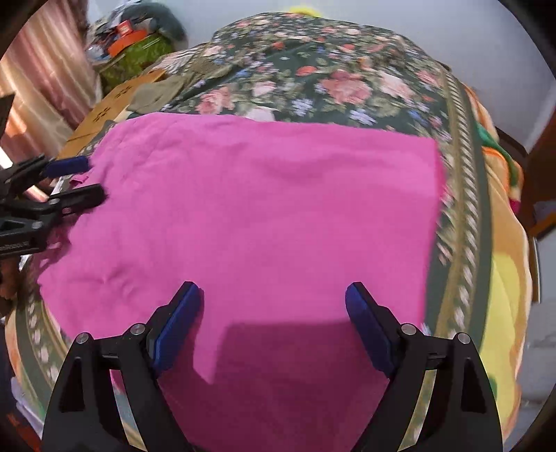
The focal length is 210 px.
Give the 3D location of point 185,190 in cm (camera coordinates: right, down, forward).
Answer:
(-6.3, -3.0, 14.6)

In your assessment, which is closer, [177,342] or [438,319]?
[177,342]

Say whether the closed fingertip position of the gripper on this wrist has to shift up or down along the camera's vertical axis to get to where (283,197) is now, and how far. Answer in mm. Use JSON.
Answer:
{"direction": "up", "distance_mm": 60}

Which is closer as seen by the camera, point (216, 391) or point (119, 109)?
point (216, 391)

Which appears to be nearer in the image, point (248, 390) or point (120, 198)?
point (248, 390)

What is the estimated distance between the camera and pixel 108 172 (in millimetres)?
148

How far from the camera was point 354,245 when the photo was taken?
0.13 m

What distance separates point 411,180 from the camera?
0.14m

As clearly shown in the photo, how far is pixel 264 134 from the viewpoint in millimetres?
174

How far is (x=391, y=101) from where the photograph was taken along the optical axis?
20.4 centimetres

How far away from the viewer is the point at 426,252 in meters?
0.12

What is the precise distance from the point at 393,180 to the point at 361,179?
0.03 meters

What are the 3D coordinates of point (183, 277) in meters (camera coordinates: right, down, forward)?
(-0.052, 0.028, 0.118)

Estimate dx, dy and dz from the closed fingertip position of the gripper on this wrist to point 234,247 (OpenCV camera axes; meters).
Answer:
(-0.024, -0.026, 0.001)

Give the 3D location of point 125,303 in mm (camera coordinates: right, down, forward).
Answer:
(-88, 44, 102)

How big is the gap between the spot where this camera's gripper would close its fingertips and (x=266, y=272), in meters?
0.01

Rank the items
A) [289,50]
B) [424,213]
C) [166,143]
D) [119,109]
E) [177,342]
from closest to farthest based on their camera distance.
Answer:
[177,342]
[424,213]
[166,143]
[289,50]
[119,109]

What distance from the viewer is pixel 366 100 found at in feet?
0.69

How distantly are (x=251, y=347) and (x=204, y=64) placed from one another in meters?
0.59

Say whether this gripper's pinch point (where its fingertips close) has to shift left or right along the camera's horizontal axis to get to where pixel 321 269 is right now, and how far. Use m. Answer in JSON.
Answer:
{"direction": "right", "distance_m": 0.029}

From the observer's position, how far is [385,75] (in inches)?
8.31

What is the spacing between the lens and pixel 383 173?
5.88 inches

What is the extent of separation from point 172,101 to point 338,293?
1.085 feet

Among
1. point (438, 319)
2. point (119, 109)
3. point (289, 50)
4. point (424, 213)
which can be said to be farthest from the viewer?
point (119, 109)

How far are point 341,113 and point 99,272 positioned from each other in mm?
272

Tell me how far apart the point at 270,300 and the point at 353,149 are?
0.14 m
